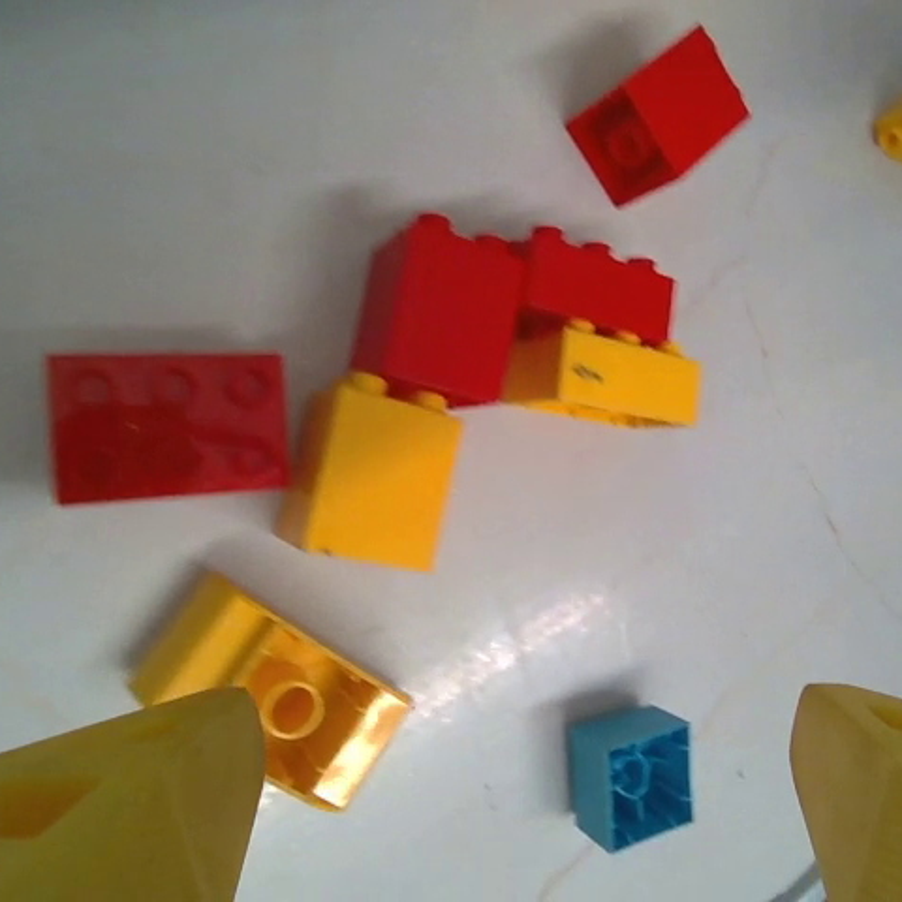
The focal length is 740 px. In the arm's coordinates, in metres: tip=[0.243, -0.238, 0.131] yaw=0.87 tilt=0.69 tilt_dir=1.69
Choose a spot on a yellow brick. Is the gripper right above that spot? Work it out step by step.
Yellow brick: pixel (369, 493)
Spot straight below the gripper: (309, 600)
Gap right in the image ≈ 0.006 m
Gap up in the image ≈ 0.029 m
Image right, in the arm's axes = (cos(yaw), sin(yaw)) = (cos(0.87), sin(0.87)) = (0.645, 0.764)
Image up, in the arm's axes = (-sin(yaw), cos(yaw)) = (-0.764, 0.645)
Move = gap right × image right + gap up × image up = 0.006 × (0.645, 0.764) + 0.029 × (-0.764, 0.645) = (-0.018, 0.023) m
Target = tip + move = (0.243, -0.238) + (-0.018, 0.023) = (0.225, -0.215) m
Length of the move = √((-0.018)² + 0.023²) = 0.029 m
Lined up (within 0.02 m)? 0.029 ≥ 0.02, so no
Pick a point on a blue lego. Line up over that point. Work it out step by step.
Blue lego: pixel (628, 756)
Spot straight below the gripper: (309, 600)
Gap right in the image ≈ 0.094 m
Gap up in the image ≈ -0.054 m
Image right, in the arm's axes = (cos(yaw), sin(yaw)) = (cos(0.87), sin(0.87)) = (0.645, 0.764)
Image up, in the arm's axes = (-sin(yaw), cos(yaw)) = (-0.764, 0.645)
Move = gap right × image right + gap up × image up = 0.094 × (0.645, 0.764) + (-0.054) × (-0.764, 0.645) = (0.102, 0.037) m
Target = tip + move = (0.243, -0.238) + (0.102, 0.037) = (0.345, -0.201) m
Length of the move = √(0.102² + 0.037²) = 0.109 m
Lined up before moving (within 0.02 m)? 0.109 ≥ 0.02, so no
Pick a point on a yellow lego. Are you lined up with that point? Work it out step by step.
Yellow lego: pixel (327, 715)
Spot straight below the gripper: (309, 600)
Gap right in the image ≈ 0.001 m
Gap up in the image ≈ -0.026 m
Image right, in the arm's axes = (cos(yaw), sin(yaw)) = (cos(0.87), sin(0.87)) = (0.645, 0.764)
Image up, in the arm's axes = (-sin(yaw), cos(yaw)) = (-0.764, 0.645)
Move = gap right × image right + gap up × image up = 0.001 × (0.645, 0.764) + (-0.026) × (-0.764, 0.645) = (0.021, -0.016) m
Target = tip + move = (0.243, -0.238) + (0.021, -0.016) = (0.264, -0.254) m
Length of the move = √(0.021² + (-0.016)²) = 0.026 m
Lined up (within 0.02 m)? 0.026 ≥ 0.02, so no
